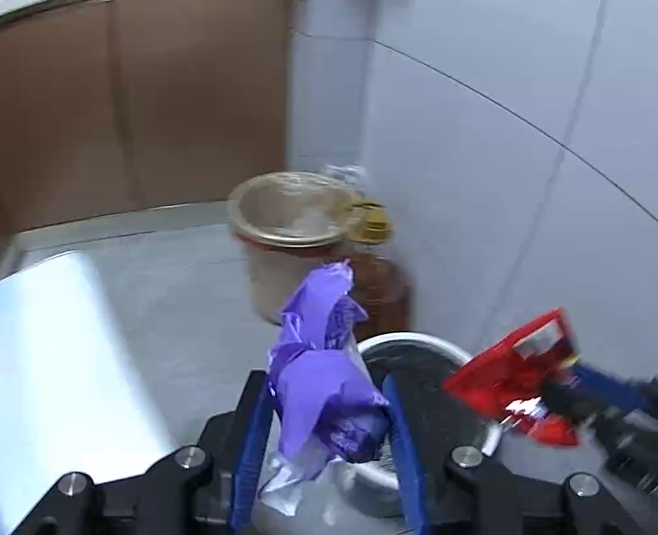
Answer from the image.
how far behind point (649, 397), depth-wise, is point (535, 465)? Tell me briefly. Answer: Depth difference is 29.6 cm.
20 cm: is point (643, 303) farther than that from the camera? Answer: yep
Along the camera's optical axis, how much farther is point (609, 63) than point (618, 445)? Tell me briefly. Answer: The gap is 15.1 cm.
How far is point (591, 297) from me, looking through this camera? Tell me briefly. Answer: Roughly 36.2 cm.
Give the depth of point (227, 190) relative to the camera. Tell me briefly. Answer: Roughly 114.6 cm from the viewpoint.
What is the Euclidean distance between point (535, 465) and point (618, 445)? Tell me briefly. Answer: Approximately 42.6 cm.
